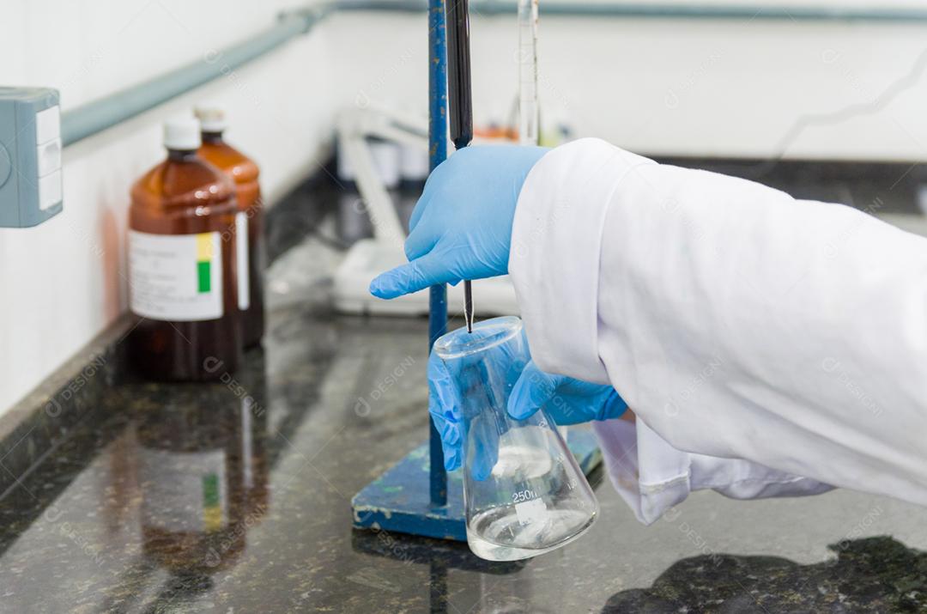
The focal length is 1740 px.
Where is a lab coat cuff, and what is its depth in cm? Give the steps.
Position in the image: (565, 252)
Edge pixels: (554, 372), (578, 140)
Size in pixels = √((578 - 554)² + (372 - 140)²) = 233 px
Actual size ≈ 13.4 cm
Distance = focal length · actual size / size in pixels = 1740 · 13.4 / 233 = 100.1 cm
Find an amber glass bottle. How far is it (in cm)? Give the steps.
Position in the image: (183, 264)
Edge pixels: (181, 119), (184, 379)
Size in pixels = √((184 - 181)² + (379 - 119)²) = 260 px
Actual size ≈ 20.5 cm
Distance = focal length · actual size / size in pixels = 1740 · 20.5 / 260 = 137.2 cm
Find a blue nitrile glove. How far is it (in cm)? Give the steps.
Position in the image: (463, 221)
Edge pixels: (394, 297), (522, 147)
Size in pixels = √((522 - 394)² + (297 - 147)²) = 197 px
Actual size ≈ 11.8 cm
Distance = focal length · actual size / size in pixels = 1740 · 11.8 / 197 = 104.2 cm
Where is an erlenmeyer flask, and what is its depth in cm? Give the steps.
Position in the image: (510, 452)
Edge pixels: (475, 325), (540, 554)
Size in pixels = √((540 - 475)² + (554 - 325)²) = 238 px
Actual size ≈ 14.4 cm
Distance = focal length · actual size / size in pixels = 1740 · 14.4 / 238 = 105.3 cm
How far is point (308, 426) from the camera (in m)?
1.333
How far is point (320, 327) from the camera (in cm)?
159.8
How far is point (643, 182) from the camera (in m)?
0.994
